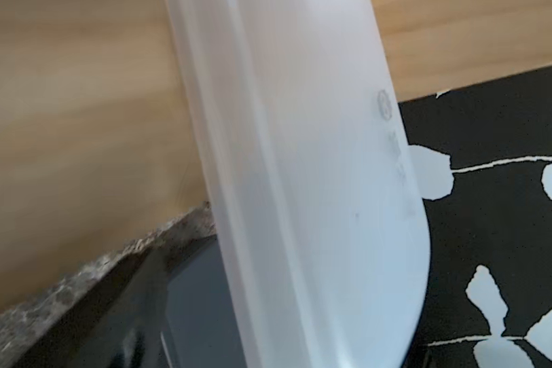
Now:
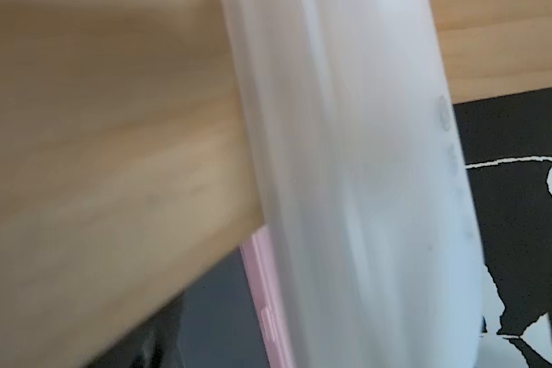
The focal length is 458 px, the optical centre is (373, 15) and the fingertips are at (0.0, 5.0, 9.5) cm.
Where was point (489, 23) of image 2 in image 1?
[435, 24]
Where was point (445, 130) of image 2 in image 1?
[386, 119]
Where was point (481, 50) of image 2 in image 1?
[428, 49]
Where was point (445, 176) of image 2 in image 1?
[385, 161]
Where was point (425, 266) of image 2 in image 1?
[362, 241]
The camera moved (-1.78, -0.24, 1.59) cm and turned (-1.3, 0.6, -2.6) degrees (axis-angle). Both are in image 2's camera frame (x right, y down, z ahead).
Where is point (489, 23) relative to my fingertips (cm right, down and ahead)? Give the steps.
In image 1: (435, 24)
Lens distortion: small
With the camera's turn undone = (435, 24) rotated by (1.3, -0.6, 2.6) degrees = (430, 16)
Parallax in x = 430 - 489 = -59 px
Pixels from centre = 430 - 373 = 57 px
Depth = (focal length * move right - pixels from centre * move ahead) / parallax = (458 * (-1.78) - 57 * 1.59) / (-59) = (-815.24 - 90.63) / (-59) = -905.87 / (-59) = 15.4 cm
Right of the camera = (x - centre x) * depth / focal length = (489 - 373) * 15.4 / 458 = 3.9 cm
Down from the camera = (y - centre y) * depth / focal length = (23 - 15) * 15.4 / 458 = 0.3 cm
From the fingertips = (right, down, depth) - fingertips = (3.9, 0.3, 15.4) - (0.0, 5.0, 9.5) = (3.9, -4.7, 5.9) cm
Would closing now pinch that exact spot? no
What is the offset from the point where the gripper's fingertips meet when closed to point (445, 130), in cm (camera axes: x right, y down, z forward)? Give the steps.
In image 1: (386, 119)
Lens distortion: small
With the camera's turn undone = (386, 119) rotated by (1.3, -0.6, 2.6) degrees = (377, 108)
Parallax in x = 377 - 445 = -68 px
Pixels from centre = 377 - 373 = 4 px
Depth = (focal length * move right - pixels from centre * move ahead) / parallax = (458 * (-1.78) - 4 * 1.59) / (-68) = (-815.24 - 6.36) / (-68) = -821.6 / (-68) = 12.1 cm
Right of the camera ~ 1.9 cm
Down from the camera ~ 2.8 cm
From the fingertips = (right, down, depth) - fingertips = (1.9, 2.8, 12.1) - (0.0, 5.0, 9.5) = (1.9, -2.2, 2.6) cm
Would closing now pinch that exact spot? no
